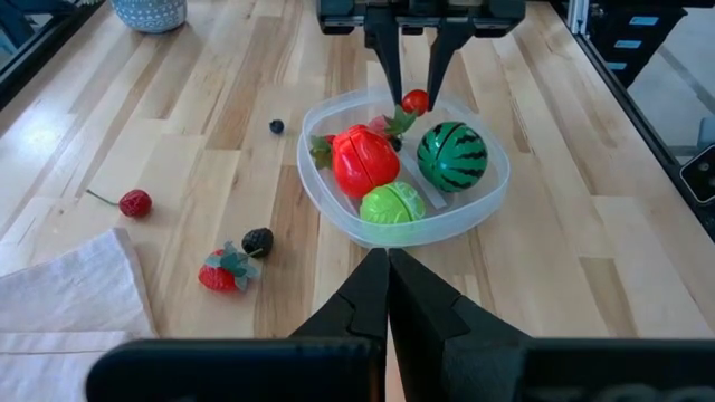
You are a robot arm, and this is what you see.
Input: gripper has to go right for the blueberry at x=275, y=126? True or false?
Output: False
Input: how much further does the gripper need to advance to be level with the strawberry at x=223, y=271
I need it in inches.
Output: 5.6 inches
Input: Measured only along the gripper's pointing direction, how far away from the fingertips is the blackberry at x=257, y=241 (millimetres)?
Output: 169 millimetres
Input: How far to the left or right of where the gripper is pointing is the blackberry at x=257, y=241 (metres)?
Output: Left 0.094 metres
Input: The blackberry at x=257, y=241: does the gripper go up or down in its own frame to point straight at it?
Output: Down
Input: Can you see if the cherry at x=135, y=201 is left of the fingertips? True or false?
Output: True
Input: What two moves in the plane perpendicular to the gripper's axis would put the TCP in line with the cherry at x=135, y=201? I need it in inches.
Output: Left 8.1 inches / down 1.9 inches
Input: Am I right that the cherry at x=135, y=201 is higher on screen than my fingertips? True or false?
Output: True
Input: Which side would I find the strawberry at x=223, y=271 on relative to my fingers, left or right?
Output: Left
